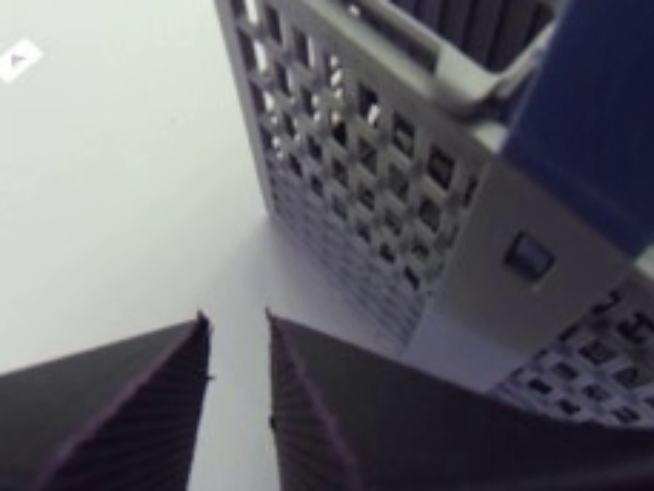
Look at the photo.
Input: How far away does the spot at pixel (18,152) sit from the point where this was shot?
[A] 8.1 inches
[B] 14.5 inches
[C] 2.5 inches
[D] 4.5 inches
Output: A
Input: please estimate depth for the spot at pixel (327,201)
[A] 5.9 inches
[B] 11.2 inches
[C] 3.1 inches
[D] 21.4 inches
Output: A
Input: i need the depth for the spot at pixel (101,118)
[A] 14.5 inches
[B] 8.2 inches
Output: B
Input: I want to know how far the spot at pixel (18,152) is from the spot at pixel (141,229).
[A] 2.3 inches
[B] 1.4 inches
Output: A
Input: Taking depth into account, what's the distance between the spot at pixel (72,118) and the spot at pixel (201,195)?
[A] 0.8 inches
[B] 1.3 inches
[C] 4.0 inches
[D] 2.3 inches
Output: D
Input: The spot at pixel (72,118): more than 20 inches from the lens or not?
[A] Yes
[B] No
Output: B
